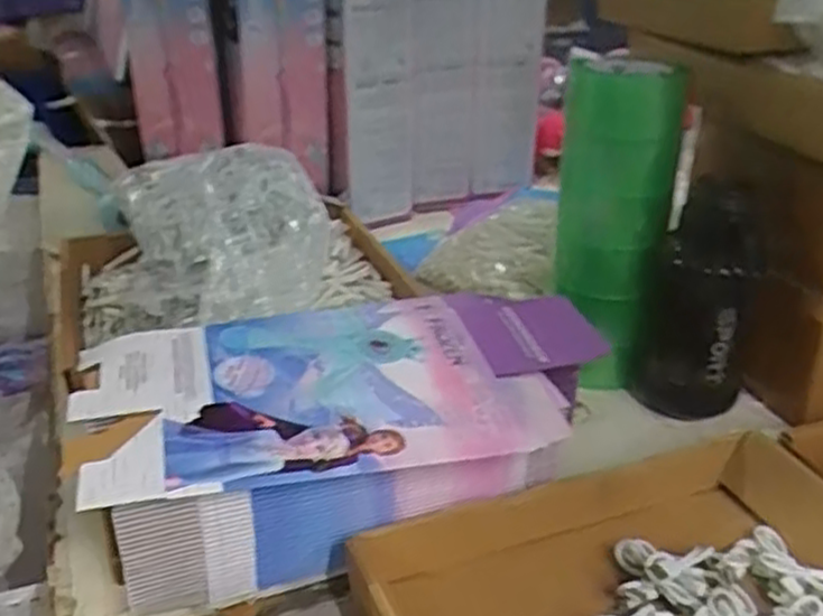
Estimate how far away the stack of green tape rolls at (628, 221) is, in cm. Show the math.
Edges: (629, 56), (603, 388)
Actual size ~ 32.8 cm
Apparent size = sqrt((629 - 603)**2 + (388 - 56)**2) = 333 px
Focal length ~ 820 px
Depth = focal length * actual size / apparent size = 820 * 32.8 / 333 = 80.8 cm
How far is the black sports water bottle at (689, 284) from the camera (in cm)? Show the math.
Edges: (726, 181), (677, 418)
Actual size ~ 23.0 cm
Apparent size = sqrt((726 - 677)**2 + (418 - 181)**2) = 242 px
Depth = focal length * actual size / apparent size = 820 * 23.0 / 242 = 77.9 cm
